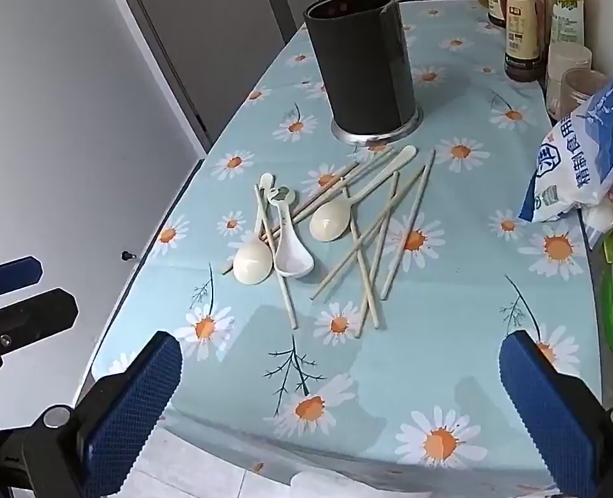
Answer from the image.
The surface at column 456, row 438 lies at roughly 9.4 inches from the camera.
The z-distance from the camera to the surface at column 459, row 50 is 21.8 inches.
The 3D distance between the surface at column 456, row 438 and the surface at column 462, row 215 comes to 8.2 inches.
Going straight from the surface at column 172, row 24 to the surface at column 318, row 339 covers 66.7 inches.
